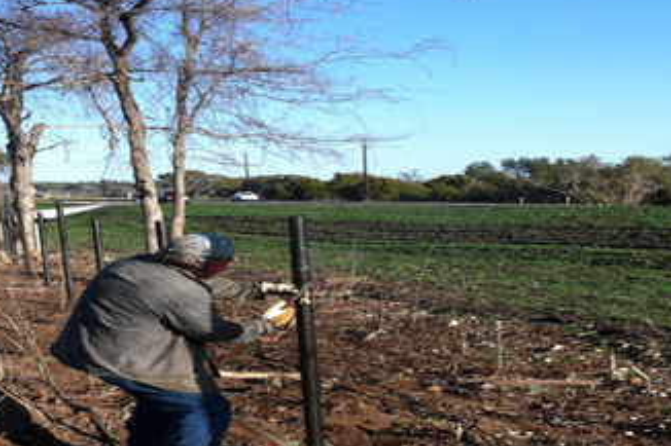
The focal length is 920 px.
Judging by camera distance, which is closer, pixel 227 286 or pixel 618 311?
pixel 227 286

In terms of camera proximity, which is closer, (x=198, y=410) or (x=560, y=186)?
(x=198, y=410)

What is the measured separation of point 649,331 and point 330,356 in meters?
2.96

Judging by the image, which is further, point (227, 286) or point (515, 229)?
point (515, 229)

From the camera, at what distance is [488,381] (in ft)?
21.4

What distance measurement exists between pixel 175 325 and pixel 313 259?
13.9 metres

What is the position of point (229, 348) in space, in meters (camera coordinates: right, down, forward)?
(-0.98, 1.16, 8.33)

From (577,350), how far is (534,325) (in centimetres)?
130

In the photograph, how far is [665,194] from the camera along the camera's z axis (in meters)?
40.4

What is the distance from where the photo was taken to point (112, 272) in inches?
173

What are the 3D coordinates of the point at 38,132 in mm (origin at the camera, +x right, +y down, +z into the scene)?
(-5179, -1571, 15877)

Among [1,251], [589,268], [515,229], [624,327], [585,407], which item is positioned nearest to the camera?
[585,407]

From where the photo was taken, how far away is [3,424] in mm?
5447

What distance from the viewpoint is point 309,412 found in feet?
15.8

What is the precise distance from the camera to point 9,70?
43.0 ft

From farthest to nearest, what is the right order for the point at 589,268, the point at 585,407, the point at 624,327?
the point at 589,268 → the point at 624,327 → the point at 585,407

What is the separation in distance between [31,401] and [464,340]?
12.5 feet

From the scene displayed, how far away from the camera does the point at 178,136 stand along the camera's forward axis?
1187cm

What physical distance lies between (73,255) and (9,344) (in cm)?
1274

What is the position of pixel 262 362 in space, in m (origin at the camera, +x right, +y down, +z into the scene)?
(-0.62, 1.19, 7.72)

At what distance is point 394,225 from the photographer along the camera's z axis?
28976mm

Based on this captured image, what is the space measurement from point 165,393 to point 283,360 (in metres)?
3.39

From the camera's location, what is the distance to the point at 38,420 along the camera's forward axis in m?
5.59
